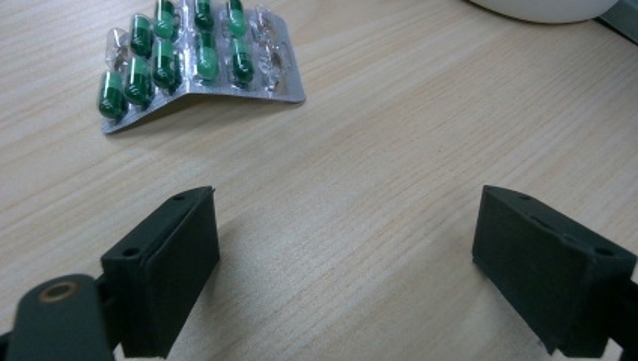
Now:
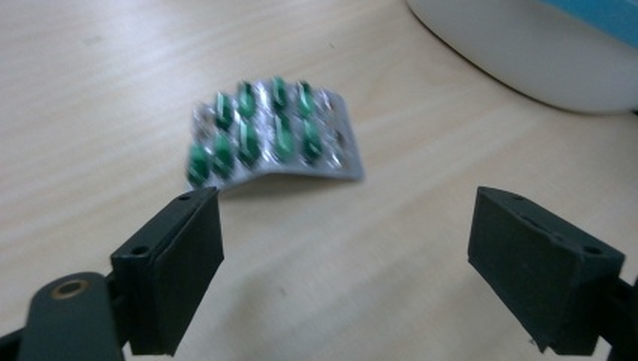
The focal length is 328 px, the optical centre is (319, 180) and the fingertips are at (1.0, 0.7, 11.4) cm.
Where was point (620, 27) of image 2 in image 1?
out of view
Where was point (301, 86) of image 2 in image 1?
[231, 4]
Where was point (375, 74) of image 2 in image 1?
out of view
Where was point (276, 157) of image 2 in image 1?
[199, 79]
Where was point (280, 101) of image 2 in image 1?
[204, 17]
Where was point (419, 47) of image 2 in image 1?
out of view
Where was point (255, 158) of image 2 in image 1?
[177, 83]
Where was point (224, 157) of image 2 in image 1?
[141, 83]
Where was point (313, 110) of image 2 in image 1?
[246, 31]
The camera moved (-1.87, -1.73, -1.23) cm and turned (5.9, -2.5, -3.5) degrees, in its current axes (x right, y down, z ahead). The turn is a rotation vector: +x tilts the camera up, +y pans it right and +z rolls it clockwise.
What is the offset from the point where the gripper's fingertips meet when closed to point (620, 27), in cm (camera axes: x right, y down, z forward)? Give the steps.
Same point in image 1: out of view, so can't triangulate
Depth ≈ 12.8 cm
Right of the camera ≈ 11.9 cm
Down from the camera ≈ -6.0 cm
From the fingertips = (right, down, depth) - fingertips = (11.9, -6.0, 12.8) - (1.0, 0.7, 11.4) = (10.9, -6.7, 1.4) cm
If I closed now, would that point be between the fingertips? no
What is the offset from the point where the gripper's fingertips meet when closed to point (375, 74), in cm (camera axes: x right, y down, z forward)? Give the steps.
Same point in image 1: out of view, so can't triangulate
Depth ≈ 19.2 cm
Right of the camera = (x - centre x) * depth / focal length = (375 - 319) * 19.2 / 328 = 3.3 cm
Down from the camera = (y - centre y) * depth / focal length = (74 - 180) * 19.2 / 328 = -6.2 cm
From the fingertips = (right, down, depth) - fingertips = (3.3, -6.2, 19.2) - (1.0, 0.7, 11.4) = (2.3, -6.9, 7.8) cm
If I closed now, would that point be between the fingertips? no
